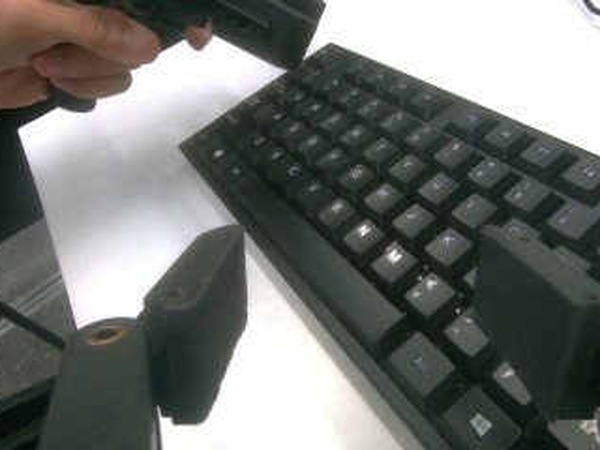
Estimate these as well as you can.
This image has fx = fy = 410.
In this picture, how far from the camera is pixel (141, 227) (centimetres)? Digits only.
24.6

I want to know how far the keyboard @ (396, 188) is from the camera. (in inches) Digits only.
7.2

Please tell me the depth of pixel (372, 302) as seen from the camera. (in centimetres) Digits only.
14.9

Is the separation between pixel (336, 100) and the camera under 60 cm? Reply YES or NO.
YES

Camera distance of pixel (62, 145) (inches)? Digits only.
13.4

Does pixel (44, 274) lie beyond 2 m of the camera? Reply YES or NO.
NO

